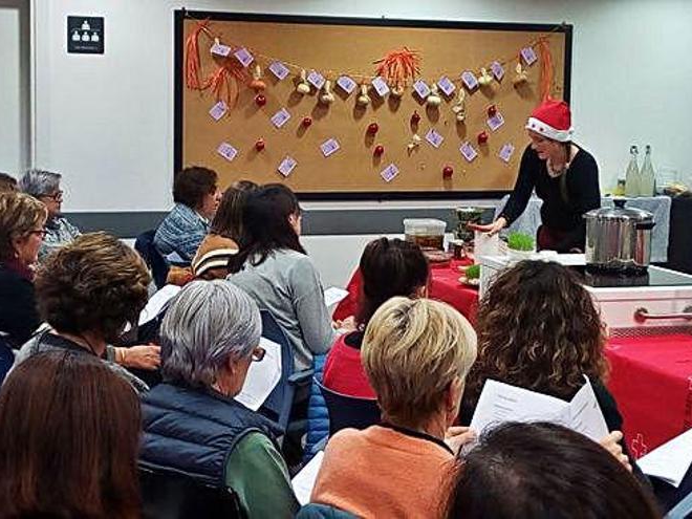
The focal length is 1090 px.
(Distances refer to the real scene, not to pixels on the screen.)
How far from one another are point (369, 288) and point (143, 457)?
4.22ft

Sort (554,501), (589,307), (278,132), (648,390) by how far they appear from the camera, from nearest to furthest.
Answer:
(554,501)
(589,307)
(648,390)
(278,132)

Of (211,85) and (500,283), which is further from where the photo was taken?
(211,85)

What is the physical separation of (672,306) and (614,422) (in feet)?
3.65

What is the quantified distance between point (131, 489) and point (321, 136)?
4.62 metres

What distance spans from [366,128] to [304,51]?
54cm

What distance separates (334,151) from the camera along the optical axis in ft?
19.8

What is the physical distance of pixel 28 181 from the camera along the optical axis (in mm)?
4719

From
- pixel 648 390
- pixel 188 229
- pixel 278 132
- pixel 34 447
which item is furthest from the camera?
pixel 278 132

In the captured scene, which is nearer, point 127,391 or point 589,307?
point 127,391

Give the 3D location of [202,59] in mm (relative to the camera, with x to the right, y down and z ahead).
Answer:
(-759, -1063, 5789)

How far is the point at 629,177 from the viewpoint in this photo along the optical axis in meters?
6.43

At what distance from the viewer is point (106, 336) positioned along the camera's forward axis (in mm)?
2614

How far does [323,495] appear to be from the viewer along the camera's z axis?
1.82 meters

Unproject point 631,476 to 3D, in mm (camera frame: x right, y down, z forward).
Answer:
(264, 201, 1010)

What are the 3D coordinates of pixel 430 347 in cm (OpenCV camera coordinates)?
(15, 16, 198)

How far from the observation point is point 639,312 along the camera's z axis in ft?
10.9

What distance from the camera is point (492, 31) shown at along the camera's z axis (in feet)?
20.3

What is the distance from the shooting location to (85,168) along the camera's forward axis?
5.71 metres

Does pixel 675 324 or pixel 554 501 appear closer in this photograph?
pixel 554 501

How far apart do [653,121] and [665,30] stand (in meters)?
0.55

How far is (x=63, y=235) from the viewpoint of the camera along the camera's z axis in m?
4.64

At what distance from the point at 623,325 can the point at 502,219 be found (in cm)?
130
